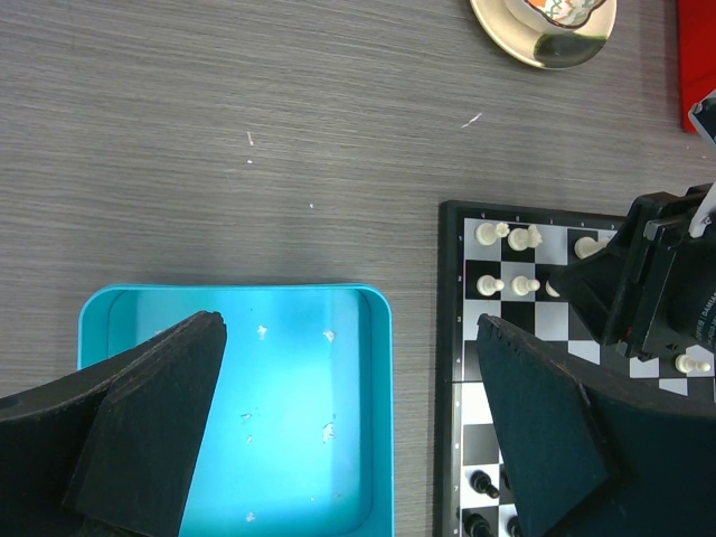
Looking through the camera, the surface at [358, 262] is about 341 mm away.
Of the surface at [231, 519] and the surface at [620, 143], the one in front from the camera's view is the surface at [231, 519].
The surface at [59, 363] lies at roughly 287 mm from the camera.
Between the surface at [229, 410] and the surface at [552, 175], the one lying at greater depth is the surface at [552, 175].
The actual distance between the surface at [552, 175] and the surface at [358, 262] is close to 195 mm.
Going straight from the surface at [620, 143] to the surface at [470, 66] covers 164 mm.
